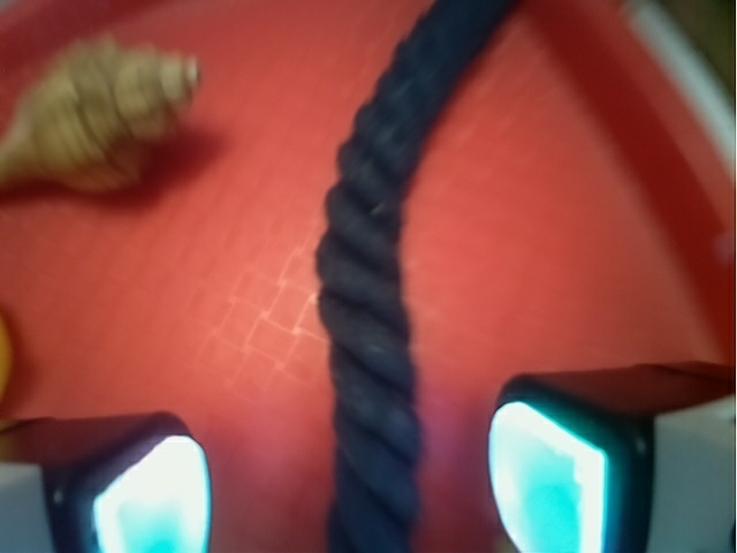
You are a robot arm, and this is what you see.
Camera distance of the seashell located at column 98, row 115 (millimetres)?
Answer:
72 millimetres or so.
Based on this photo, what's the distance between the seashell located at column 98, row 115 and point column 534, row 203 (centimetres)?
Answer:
I get 9.6 centimetres.
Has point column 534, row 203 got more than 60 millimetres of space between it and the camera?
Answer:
yep
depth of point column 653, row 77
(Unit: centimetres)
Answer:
Depth: 8.0 centimetres.
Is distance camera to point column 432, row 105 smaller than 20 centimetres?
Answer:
yep
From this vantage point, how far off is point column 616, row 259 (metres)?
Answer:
Approximately 0.084 metres.
